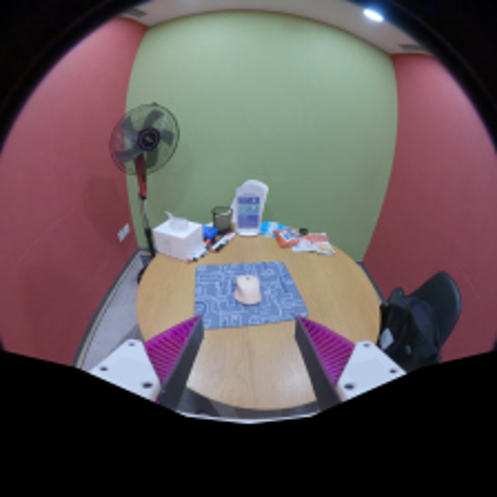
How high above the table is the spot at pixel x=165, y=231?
3.8 inches.
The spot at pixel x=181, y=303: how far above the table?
0.0 inches.
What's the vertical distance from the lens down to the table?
16.0 inches.
